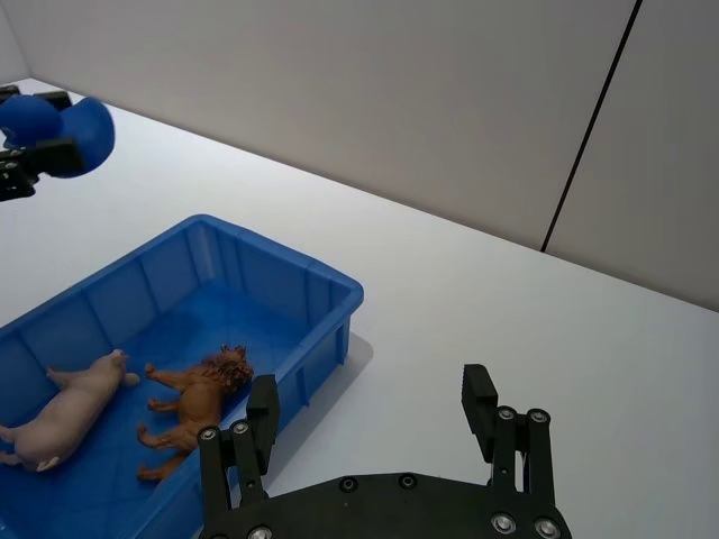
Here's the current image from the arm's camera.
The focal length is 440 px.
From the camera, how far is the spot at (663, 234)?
about 411 millimeters
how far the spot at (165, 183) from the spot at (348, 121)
about 249 millimeters
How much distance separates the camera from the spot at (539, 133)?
about 424 millimeters
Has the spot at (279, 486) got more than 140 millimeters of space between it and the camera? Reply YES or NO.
YES
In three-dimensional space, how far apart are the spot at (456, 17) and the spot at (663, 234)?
about 281 millimeters
